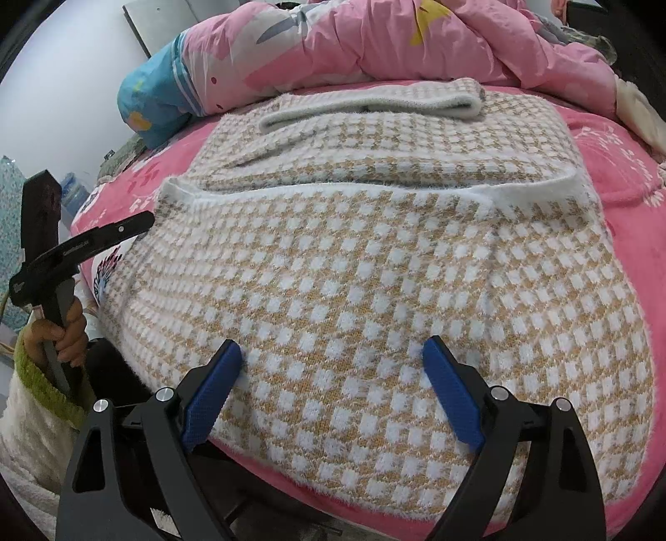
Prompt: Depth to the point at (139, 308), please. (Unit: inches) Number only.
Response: 7.0

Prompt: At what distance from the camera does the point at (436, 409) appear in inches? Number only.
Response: 3.4

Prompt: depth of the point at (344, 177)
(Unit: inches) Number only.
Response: 6.1

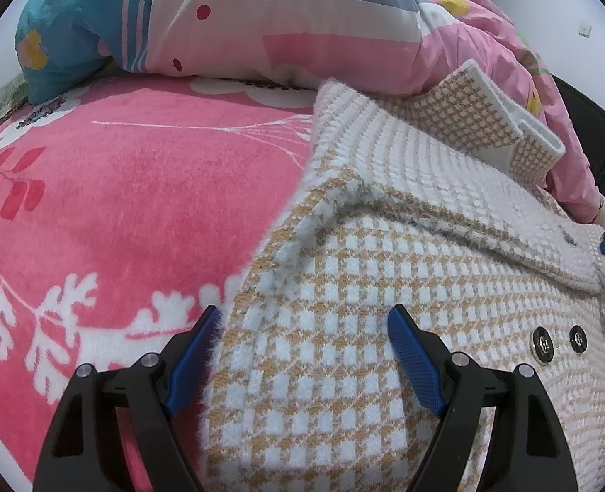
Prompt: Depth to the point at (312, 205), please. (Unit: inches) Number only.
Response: 4.5

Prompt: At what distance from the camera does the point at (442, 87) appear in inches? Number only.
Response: 8.7

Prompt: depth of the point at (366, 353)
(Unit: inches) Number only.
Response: 3.8

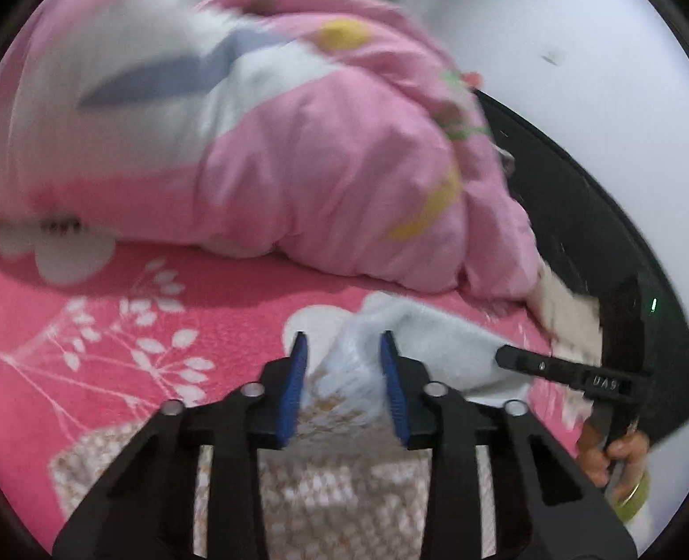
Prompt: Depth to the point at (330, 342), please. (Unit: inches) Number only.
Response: 9.8

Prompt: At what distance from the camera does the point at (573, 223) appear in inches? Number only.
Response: 25.5

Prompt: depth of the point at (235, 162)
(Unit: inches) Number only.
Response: 6.1

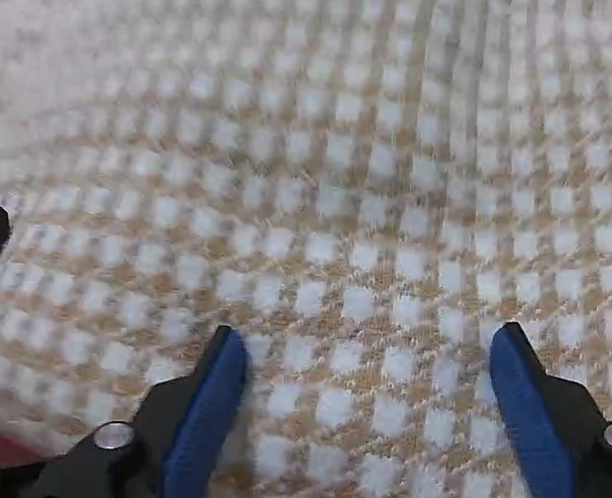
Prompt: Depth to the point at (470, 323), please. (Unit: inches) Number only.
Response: 4.5

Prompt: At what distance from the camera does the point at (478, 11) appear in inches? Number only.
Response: 6.3

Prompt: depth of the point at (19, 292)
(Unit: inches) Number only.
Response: 5.0

